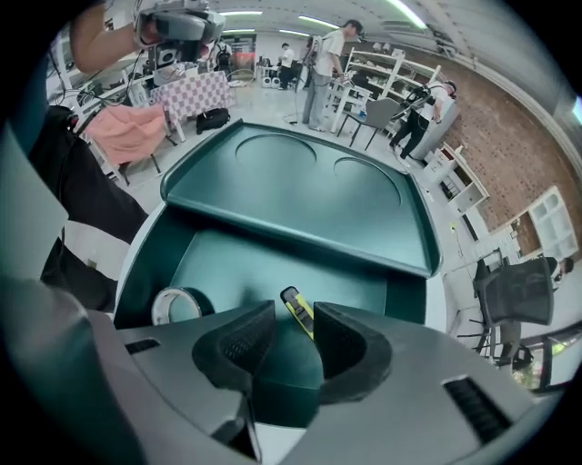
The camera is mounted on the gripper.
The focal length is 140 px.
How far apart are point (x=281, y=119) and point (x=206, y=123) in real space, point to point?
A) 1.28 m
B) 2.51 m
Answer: A) 1.28 m
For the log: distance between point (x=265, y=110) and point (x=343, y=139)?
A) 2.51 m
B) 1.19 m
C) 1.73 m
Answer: C) 1.73 m
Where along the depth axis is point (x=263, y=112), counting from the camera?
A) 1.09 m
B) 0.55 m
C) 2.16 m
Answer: C) 2.16 m
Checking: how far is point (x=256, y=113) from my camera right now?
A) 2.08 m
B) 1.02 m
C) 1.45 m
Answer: A) 2.08 m
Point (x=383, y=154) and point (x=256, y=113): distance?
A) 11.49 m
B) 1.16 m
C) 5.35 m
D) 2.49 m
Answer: D) 2.49 m
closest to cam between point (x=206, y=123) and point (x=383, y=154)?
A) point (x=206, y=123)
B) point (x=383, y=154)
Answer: A) point (x=206, y=123)
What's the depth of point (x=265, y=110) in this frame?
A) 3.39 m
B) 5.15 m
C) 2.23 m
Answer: C) 2.23 m
